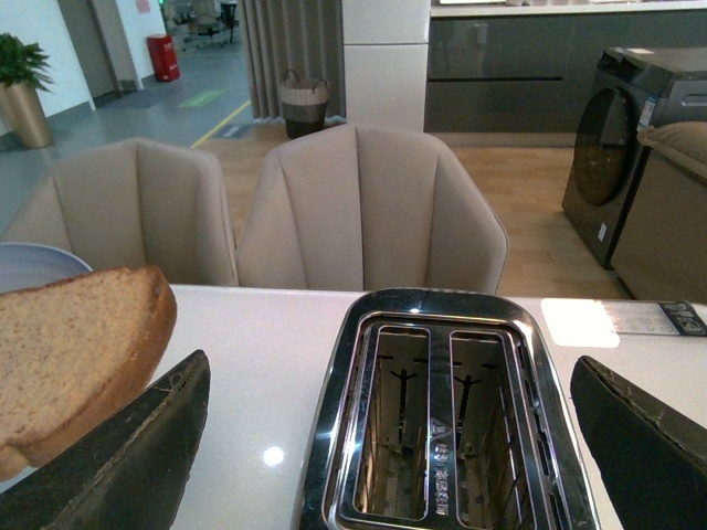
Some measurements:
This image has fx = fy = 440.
the toaster at (x=441, y=424)/the spot at pixel (x=545, y=361) farther from lens	The spot at pixel (x=545, y=361).
deeper of the spot at pixel (x=83, y=237) and the spot at pixel (x=207, y=343)	The spot at pixel (x=83, y=237).
the spot at pixel (x=206, y=254) observed depth	77 cm.
the spot at pixel (x=323, y=137) distance to camera	85 cm.
deeper object, the spot at pixel (x=641, y=459) vs the spot at pixel (x=278, y=332)	The spot at pixel (x=278, y=332).
3D distance between the spot at pixel (x=323, y=137) and the toaster at (x=441, y=424)	69 cm.
